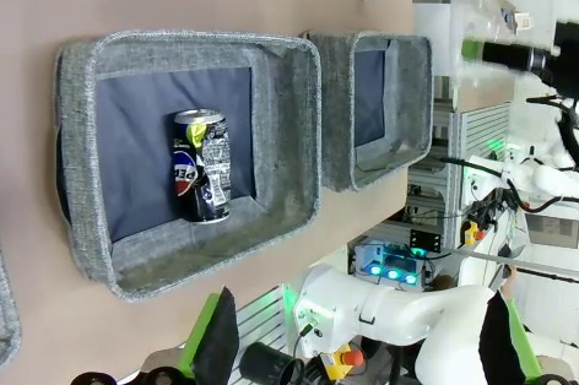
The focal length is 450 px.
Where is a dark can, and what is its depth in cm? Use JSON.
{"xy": [201, 140], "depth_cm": 42.4}
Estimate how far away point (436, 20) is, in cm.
164.9
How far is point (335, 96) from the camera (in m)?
0.573
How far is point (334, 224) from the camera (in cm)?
73.9
